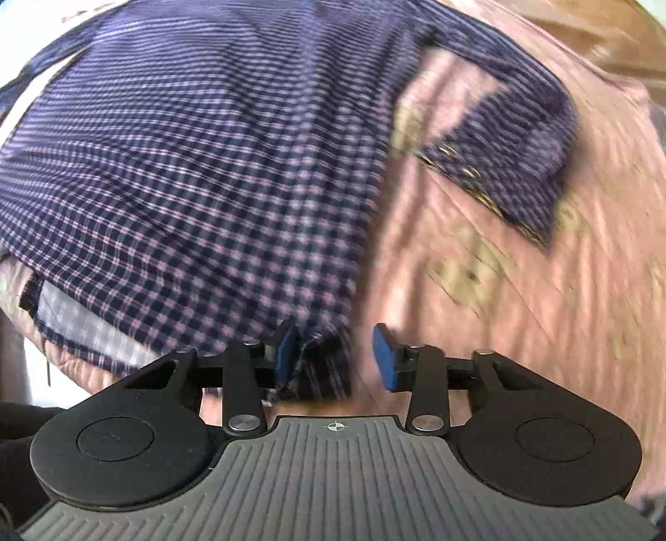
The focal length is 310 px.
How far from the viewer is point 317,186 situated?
6.82 inches

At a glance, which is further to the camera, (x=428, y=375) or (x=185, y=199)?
(x=185, y=199)

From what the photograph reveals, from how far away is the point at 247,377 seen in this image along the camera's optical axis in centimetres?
7.8

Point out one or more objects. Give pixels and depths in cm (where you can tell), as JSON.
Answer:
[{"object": "shirt", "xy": [200, 166], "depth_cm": 17.5}, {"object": "pink sheet", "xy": [499, 312]}]

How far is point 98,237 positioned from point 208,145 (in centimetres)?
9.5

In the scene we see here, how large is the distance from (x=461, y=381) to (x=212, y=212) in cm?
14.9

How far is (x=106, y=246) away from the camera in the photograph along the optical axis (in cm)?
13.4

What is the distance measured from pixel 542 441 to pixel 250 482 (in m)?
0.06

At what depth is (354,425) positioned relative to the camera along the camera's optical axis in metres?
0.06

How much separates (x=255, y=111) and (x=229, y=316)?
6.05 inches

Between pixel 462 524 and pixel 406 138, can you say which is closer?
pixel 462 524

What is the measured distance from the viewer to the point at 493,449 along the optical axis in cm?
5.1

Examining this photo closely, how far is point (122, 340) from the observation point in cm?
12.7

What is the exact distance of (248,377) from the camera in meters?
0.08

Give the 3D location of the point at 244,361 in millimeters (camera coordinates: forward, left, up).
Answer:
(85, 28, -23)

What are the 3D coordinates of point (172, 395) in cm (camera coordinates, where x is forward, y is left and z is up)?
(6.9, 4.4, -3.0)

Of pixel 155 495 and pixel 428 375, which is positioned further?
pixel 428 375

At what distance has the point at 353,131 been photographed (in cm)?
19.2
